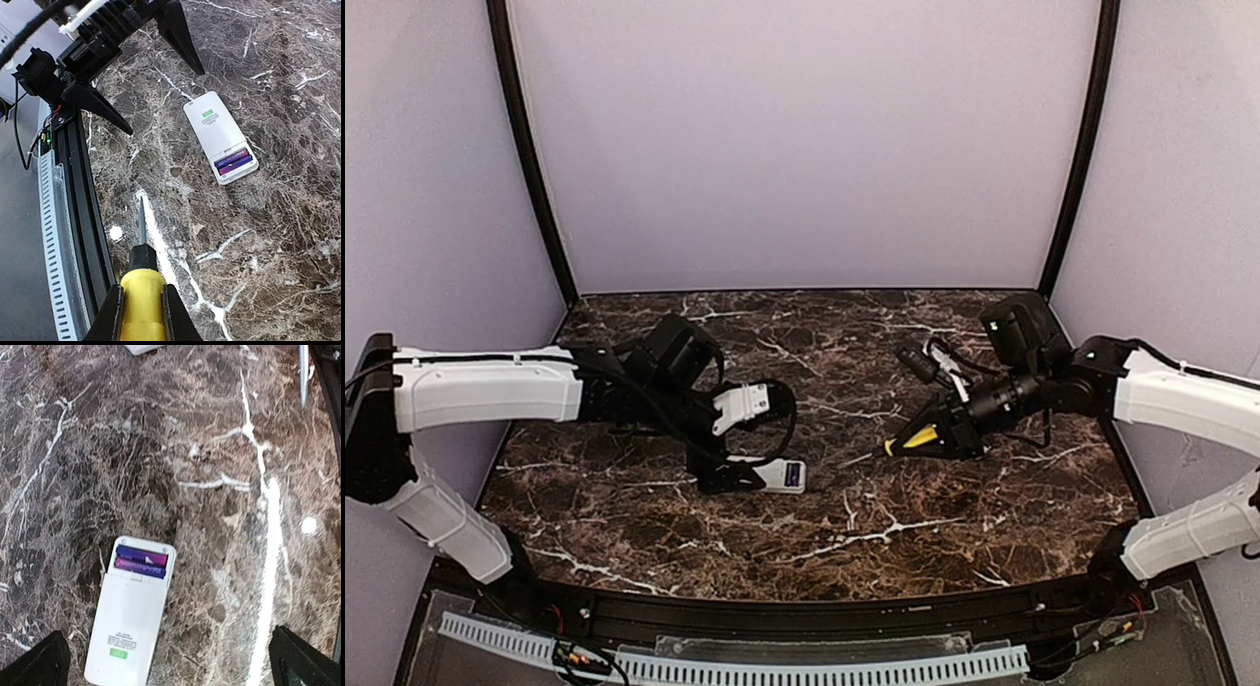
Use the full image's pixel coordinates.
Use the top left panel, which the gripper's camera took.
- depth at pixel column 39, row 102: 59 centimeters
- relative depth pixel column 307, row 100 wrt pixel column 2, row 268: -9 centimeters
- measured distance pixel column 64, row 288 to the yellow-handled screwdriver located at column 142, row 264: 29 centimeters
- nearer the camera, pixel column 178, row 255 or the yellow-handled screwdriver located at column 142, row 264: the yellow-handled screwdriver located at column 142, row 264
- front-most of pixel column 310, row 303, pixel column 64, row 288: pixel column 310, row 303
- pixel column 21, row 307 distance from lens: 32 centimeters
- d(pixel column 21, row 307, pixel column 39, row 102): 52 centimeters
